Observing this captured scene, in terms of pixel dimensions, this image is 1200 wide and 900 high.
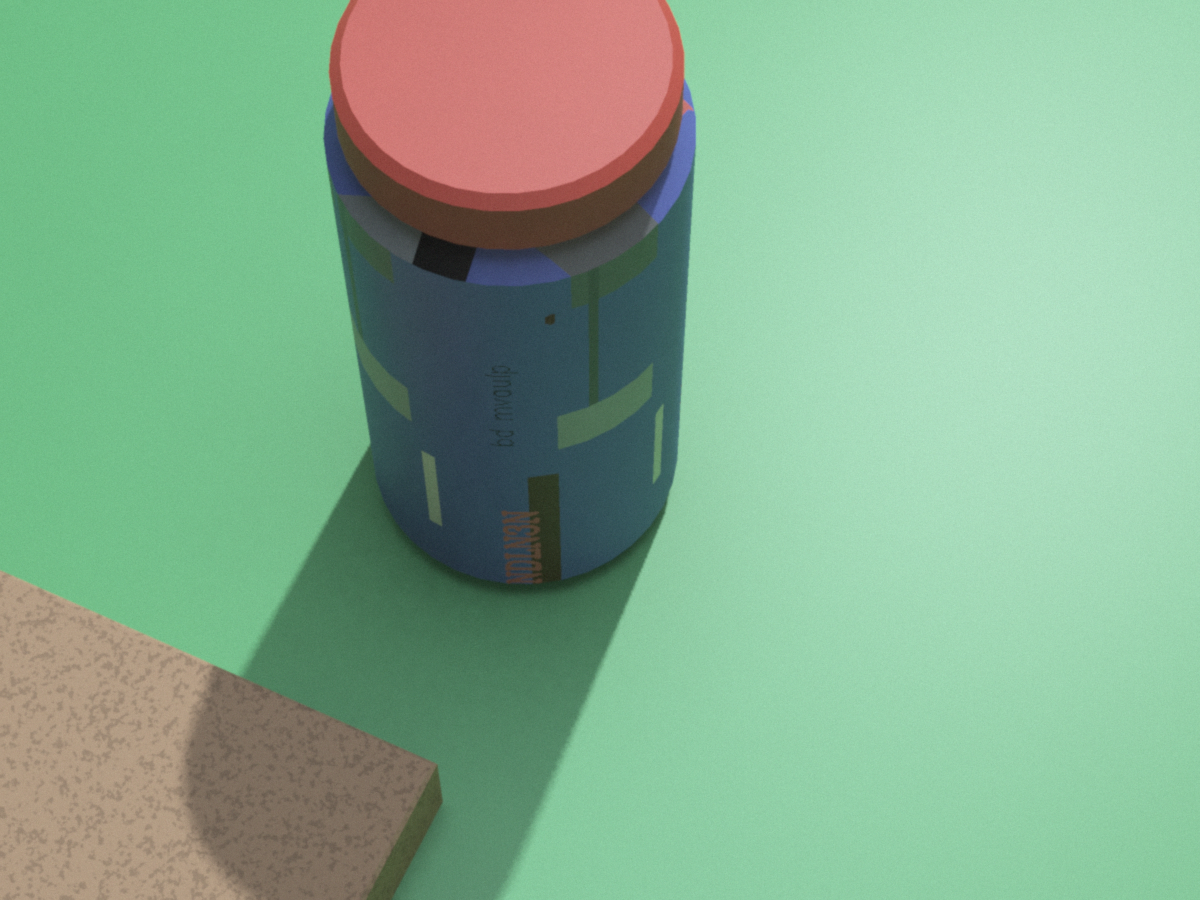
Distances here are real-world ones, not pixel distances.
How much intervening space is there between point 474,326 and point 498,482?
55mm

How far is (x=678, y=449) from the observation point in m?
0.54

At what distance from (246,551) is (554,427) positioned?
0.09 m

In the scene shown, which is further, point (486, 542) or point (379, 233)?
point (486, 542)

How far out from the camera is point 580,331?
0.44m

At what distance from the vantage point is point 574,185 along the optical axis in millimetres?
409

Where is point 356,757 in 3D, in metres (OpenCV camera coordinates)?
(-0.045, 0.057, 0.488)

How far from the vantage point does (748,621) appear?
524 millimetres

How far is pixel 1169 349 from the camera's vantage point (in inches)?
21.84

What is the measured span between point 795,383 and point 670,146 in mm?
135

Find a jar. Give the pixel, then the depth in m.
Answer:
(516, 269), 0.423 m

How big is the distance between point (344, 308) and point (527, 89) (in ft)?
0.49

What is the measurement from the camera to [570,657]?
0.52 m

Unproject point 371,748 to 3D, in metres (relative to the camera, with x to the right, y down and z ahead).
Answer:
(-0.043, 0.056, 0.489)

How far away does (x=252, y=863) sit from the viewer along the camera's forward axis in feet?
1.57

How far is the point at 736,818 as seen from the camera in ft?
1.66

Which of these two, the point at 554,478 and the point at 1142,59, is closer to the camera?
the point at 554,478

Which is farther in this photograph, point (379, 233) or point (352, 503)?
point (352, 503)
